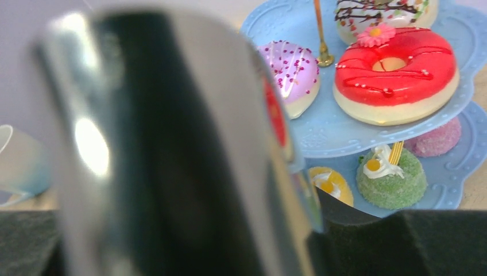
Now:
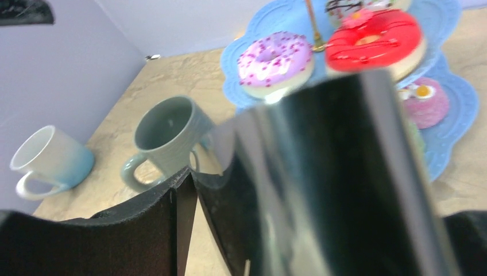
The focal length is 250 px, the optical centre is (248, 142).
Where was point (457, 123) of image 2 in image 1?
[470, 154]
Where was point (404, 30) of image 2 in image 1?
[437, 58]
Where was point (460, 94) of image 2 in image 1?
[473, 119]
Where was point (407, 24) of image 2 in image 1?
[441, 51]
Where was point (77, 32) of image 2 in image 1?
[43, 14]
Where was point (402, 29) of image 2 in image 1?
[435, 56]
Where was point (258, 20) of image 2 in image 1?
[253, 21]
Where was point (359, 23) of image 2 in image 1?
[379, 42]
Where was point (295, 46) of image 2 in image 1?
[300, 63]
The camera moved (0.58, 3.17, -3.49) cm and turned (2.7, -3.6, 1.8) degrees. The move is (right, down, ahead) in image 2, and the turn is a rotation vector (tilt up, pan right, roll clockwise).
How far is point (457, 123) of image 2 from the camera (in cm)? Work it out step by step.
Match in image 1: (470, 154)
Lens distortion: small
Corrected for the turn = (470, 154) rotated by (-2.7, 3.6, -1.8) degrees = (501, 159)
Parallax in x = 501 − 457 = 44 px
Pixels from centre = 501 − 248 = 253 px
Depth = (focal length × move right − pixels from centre × move ahead) / parallax = (250 × 0.58 − 253 × (-3.49)) / 44 = (145 − (-882.97)) / 44 = 1027.97 / 44 = 23.4 cm
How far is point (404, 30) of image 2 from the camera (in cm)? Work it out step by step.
Match in image 1: (437, 58)
Lens distortion: small
Corrected for the turn = (437, 58) rotated by (-2.7, 3.6, -1.8) degrees = (457, 61)
Parallax in x = 457 − 404 = 53 px
Pixels from centre = 457 − 248 = 209 px
Depth = (focal length × move right − pixels from centre × move ahead) / parallax = (250 × 0.58 − 209 × (-3.49)) / 53 = (145 − (-729.41)) / 53 = 874.41 / 53 = 16.5 cm
